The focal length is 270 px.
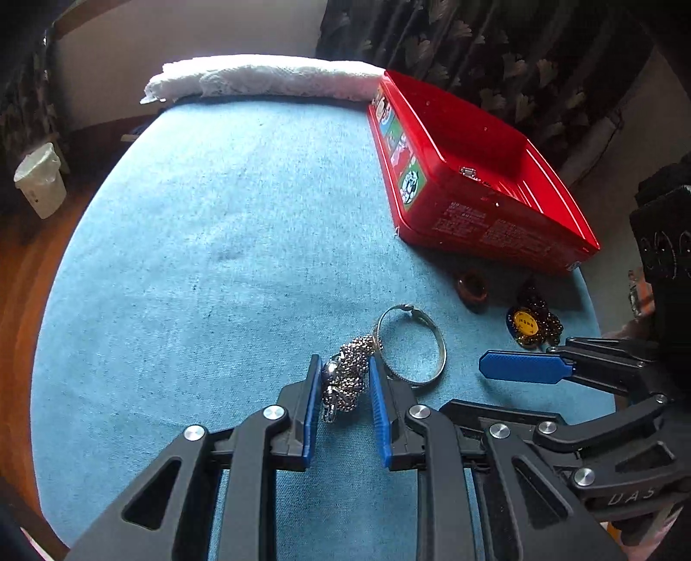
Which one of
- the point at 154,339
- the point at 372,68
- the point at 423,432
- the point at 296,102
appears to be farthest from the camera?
the point at 372,68

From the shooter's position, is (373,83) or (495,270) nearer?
(495,270)

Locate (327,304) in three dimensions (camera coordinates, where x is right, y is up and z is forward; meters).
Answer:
(-0.010, -0.006, 0.146)

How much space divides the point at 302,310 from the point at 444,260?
0.374 feet

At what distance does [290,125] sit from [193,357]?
0.23 meters

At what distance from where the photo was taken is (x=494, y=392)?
0.486ft

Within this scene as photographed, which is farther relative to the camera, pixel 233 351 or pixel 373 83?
pixel 373 83

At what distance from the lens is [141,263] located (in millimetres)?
124

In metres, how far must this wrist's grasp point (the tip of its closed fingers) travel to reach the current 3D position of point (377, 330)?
0.03

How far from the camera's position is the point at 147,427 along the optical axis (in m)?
0.09

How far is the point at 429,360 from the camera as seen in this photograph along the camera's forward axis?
0.15 metres

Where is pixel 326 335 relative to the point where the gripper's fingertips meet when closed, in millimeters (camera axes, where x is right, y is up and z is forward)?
(-10, 12, 8)

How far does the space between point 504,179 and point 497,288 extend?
0.23 metres

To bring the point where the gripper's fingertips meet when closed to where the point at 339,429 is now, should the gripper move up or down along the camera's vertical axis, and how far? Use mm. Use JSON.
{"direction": "down", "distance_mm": 31}

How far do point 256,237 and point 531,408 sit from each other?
230 mm

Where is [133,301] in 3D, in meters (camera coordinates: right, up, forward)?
(-0.118, -0.004, 0.113)

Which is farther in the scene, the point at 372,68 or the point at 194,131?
the point at 372,68

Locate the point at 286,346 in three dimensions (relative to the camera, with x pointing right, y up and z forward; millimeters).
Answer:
(-30, -27, 129)

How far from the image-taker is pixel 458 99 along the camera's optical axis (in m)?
0.26

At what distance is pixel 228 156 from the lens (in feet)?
0.59

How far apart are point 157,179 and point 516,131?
45.3cm

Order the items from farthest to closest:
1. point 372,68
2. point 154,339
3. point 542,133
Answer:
point 542,133 > point 372,68 > point 154,339

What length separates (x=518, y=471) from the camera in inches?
1.96

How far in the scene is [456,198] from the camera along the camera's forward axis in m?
0.14

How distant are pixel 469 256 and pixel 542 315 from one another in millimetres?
85

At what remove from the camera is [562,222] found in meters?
0.25

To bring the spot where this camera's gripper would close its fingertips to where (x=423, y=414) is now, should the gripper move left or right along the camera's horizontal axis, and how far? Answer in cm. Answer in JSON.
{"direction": "right", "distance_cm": 2.5}
